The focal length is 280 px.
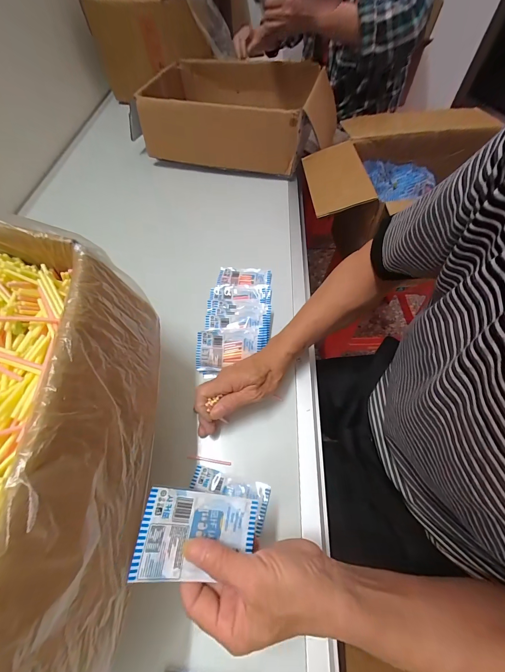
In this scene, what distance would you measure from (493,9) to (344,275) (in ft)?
7.72

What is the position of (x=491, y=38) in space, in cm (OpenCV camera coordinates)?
(142.0, -177.5, 163.8)

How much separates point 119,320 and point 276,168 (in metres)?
1.03

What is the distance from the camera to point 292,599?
0.677 feet

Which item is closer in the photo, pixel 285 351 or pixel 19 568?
pixel 19 568

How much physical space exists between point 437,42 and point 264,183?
1.54 m

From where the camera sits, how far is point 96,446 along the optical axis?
0.22 metres

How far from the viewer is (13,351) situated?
23.8 cm

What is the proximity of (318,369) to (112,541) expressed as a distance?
0.44 meters

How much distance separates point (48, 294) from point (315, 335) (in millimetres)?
325

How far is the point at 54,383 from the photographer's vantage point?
7.92 inches

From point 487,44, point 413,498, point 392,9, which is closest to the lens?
point 413,498

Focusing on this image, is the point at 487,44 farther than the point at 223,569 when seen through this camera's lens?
Yes

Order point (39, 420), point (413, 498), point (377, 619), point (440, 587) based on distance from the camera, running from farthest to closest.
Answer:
point (413, 498) > point (440, 587) > point (377, 619) > point (39, 420)

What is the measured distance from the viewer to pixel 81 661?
17.9 cm

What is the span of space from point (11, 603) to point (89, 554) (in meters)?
0.05

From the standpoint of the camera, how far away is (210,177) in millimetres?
848

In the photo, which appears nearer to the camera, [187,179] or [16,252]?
[16,252]

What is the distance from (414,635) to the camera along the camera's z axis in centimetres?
21.4

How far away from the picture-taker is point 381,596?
9.01 inches

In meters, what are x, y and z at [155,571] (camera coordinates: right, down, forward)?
(-0.079, 0.192, 0.224)

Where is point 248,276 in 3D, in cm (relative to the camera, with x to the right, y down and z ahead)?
(-0.8, -12.1, 56.3)

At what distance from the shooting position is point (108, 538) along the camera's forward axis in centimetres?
21.8
